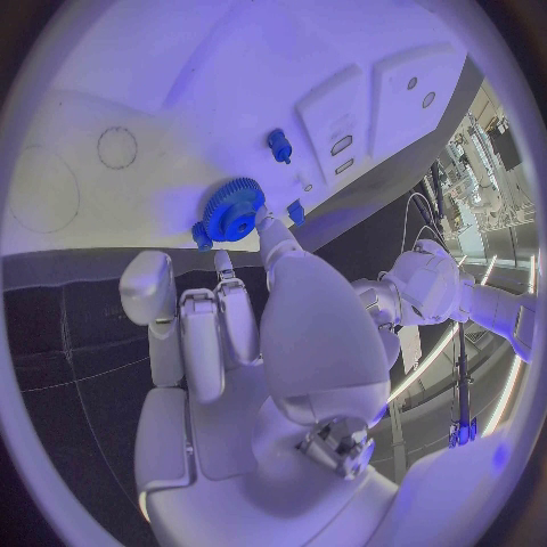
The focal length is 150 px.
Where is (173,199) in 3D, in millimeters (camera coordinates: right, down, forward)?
(-75, -46, 103)

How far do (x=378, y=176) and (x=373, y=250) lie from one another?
1.348ft

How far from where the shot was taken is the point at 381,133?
0.363 ft

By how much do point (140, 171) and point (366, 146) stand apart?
210 mm

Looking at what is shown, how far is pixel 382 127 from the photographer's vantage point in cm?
10.1

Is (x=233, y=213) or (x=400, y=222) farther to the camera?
(x=400, y=222)

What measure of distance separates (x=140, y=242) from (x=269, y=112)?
14.4 centimetres

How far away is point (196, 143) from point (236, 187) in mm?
45

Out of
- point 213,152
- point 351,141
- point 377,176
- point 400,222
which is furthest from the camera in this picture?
point 400,222

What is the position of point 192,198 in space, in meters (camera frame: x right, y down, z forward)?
(-0.064, -0.050, 0.113)

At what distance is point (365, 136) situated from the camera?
0.373 feet

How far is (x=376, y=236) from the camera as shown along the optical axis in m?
0.530

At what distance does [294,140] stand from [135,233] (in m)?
0.151

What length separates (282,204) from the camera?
18.9 cm

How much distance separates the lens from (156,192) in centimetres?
8.7

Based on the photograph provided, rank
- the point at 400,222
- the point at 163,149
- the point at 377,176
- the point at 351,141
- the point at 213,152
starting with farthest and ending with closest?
the point at 400,222
the point at 377,176
the point at 351,141
the point at 213,152
the point at 163,149

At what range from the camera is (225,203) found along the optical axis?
0.118 meters

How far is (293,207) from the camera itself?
0.640 feet

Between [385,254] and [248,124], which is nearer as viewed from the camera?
[248,124]

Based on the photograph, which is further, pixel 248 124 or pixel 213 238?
pixel 213 238

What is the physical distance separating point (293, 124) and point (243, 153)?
4.1 cm

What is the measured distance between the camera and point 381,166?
0.191 m

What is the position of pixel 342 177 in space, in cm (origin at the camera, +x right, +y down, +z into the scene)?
(9.4, -9.8, 16.8)
